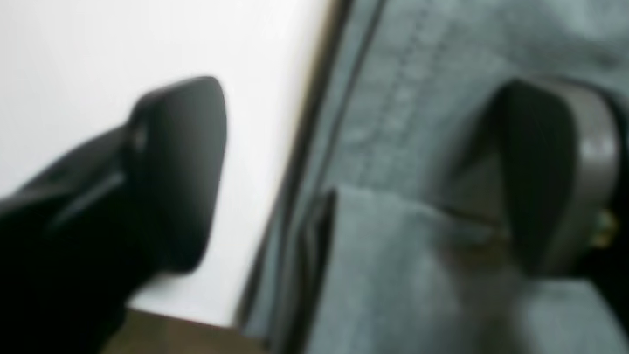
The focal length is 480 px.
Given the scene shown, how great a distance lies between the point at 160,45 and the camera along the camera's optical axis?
0.346ft

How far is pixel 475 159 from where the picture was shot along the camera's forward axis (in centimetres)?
9.7

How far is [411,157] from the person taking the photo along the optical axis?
3.77 inches

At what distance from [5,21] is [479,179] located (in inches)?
4.12

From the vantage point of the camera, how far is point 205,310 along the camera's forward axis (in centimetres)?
12.8

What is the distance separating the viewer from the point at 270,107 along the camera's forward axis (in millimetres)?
106

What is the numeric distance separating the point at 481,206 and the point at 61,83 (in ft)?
0.310

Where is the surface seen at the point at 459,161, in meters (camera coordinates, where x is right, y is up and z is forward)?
(0.031, 0.003, 0.097)

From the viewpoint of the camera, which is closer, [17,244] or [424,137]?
[17,244]

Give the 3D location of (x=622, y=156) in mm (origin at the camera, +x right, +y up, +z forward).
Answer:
(46, 3, 67)

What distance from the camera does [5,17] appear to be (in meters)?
0.104

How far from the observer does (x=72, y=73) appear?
0.107m

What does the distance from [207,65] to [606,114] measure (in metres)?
0.080

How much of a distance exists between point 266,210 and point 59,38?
5.7cm

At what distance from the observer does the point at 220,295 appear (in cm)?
12.6

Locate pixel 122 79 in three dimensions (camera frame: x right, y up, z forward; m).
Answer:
(-0.041, 0.022, 0.108)

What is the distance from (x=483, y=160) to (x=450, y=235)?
0.057 ft

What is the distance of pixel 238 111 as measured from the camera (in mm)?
109

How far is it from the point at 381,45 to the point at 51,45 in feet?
0.231

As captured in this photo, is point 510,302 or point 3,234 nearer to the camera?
point 3,234
